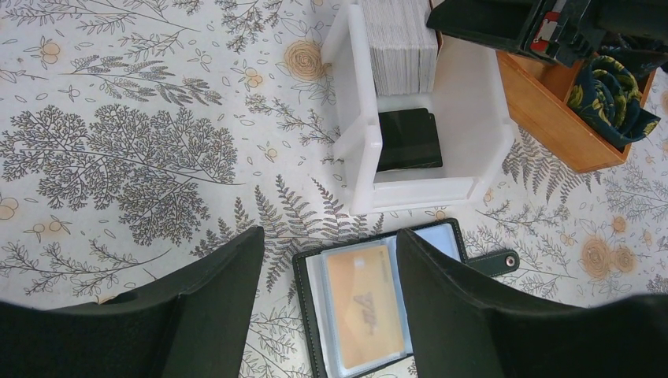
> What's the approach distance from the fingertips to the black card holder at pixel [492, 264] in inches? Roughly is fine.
3 inches
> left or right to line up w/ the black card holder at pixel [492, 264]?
Right
